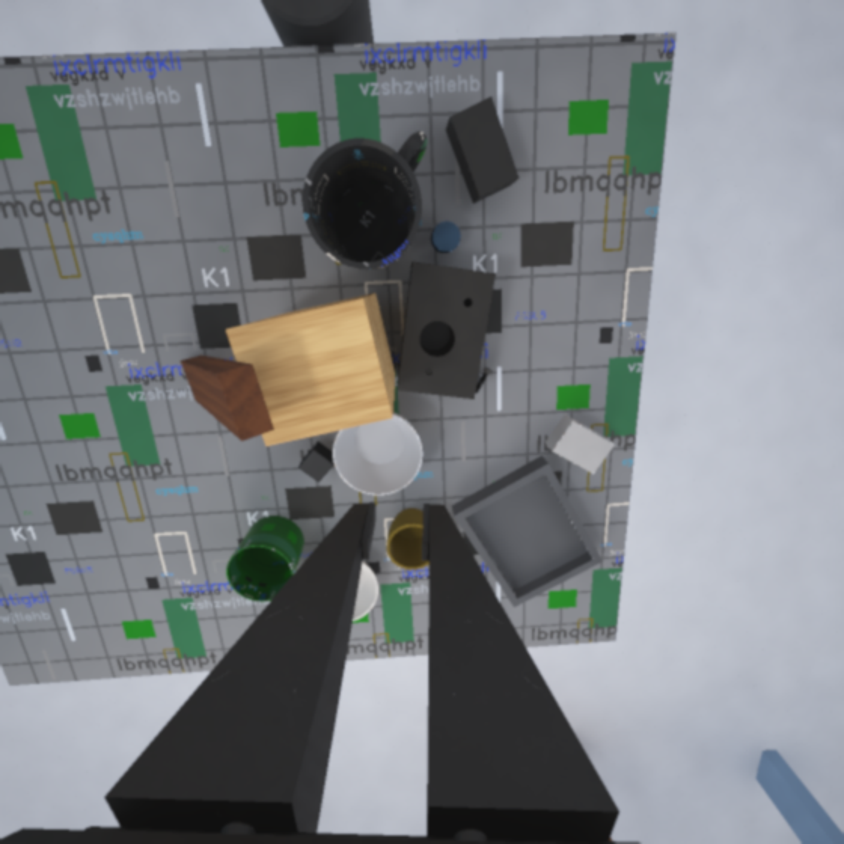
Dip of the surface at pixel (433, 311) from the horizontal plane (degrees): 0
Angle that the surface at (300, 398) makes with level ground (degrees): 0
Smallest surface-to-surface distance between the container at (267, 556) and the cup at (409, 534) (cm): 9.3
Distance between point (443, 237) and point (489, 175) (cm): 6.0
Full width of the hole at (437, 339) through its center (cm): 3.1
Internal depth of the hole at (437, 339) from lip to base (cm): 4.2
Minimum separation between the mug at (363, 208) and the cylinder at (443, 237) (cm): 1.6
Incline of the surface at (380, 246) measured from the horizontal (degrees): 0
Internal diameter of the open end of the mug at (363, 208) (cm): 7.3
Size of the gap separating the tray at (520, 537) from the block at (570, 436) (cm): 1.3
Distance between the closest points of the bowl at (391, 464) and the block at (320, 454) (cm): 0.9
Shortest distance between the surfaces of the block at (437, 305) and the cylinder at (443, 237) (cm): 1.3
